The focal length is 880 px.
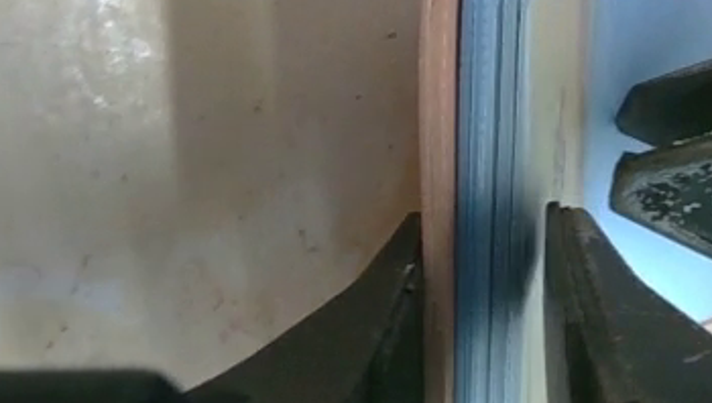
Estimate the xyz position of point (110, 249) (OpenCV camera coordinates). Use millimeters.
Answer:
(-36, 7, 141)

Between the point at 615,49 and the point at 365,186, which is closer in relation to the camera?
the point at 365,186

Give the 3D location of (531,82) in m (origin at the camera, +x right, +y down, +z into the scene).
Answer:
(0.027, -0.018, 0.130)

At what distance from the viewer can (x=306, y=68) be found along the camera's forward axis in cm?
15.4

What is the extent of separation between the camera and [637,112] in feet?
0.65

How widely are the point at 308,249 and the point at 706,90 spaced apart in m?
0.10

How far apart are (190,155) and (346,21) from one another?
0.04 meters

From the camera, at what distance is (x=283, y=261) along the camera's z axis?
16.0 centimetres

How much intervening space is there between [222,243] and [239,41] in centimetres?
3.3

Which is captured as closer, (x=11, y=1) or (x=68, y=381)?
(x=68, y=381)

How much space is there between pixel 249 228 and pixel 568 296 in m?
0.06

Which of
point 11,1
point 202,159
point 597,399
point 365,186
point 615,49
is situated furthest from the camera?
point 615,49

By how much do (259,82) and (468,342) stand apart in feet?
0.18

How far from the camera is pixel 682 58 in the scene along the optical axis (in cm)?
21.7

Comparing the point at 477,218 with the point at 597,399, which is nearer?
the point at 597,399

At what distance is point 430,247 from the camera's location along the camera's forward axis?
125 mm

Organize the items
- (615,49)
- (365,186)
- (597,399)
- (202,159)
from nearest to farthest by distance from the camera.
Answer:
(597,399) → (202,159) → (365,186) → (615,49)

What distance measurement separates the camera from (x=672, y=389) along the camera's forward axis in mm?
79

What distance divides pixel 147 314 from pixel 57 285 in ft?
0.05

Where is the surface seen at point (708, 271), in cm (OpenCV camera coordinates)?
(10.1, 2.1, 24.2)

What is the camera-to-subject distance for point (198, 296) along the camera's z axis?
0.15 metres

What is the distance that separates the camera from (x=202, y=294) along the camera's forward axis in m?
0.15

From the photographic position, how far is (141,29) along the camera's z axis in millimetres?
136
